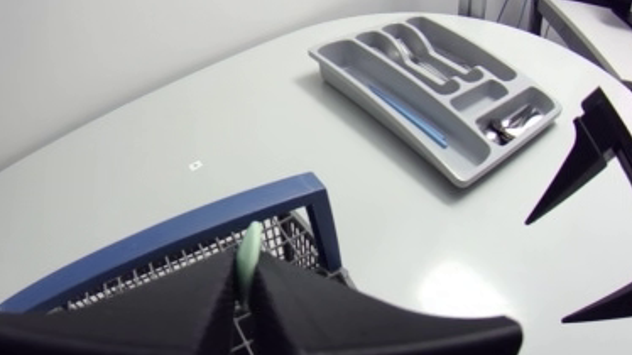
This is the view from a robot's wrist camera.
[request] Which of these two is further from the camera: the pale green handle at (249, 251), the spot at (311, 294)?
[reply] the pale green handle at (249, 251)
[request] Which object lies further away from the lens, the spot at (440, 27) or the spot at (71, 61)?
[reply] the spot at (440, 27)
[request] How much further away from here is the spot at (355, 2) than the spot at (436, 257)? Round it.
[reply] ~20 in
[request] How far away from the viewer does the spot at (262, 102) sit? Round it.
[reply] ~25 in
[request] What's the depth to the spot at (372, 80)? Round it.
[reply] ~26 in
